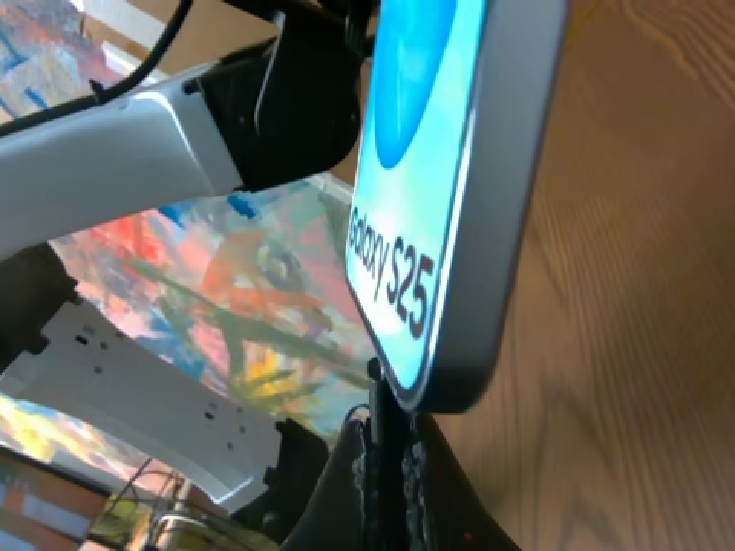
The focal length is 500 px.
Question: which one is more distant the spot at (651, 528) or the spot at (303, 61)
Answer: The spot at (651, 528).

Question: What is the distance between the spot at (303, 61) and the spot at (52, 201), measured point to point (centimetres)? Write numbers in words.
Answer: Fourteen centimetres.

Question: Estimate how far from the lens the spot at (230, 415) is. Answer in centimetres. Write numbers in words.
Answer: Thirty-eight centimetres.

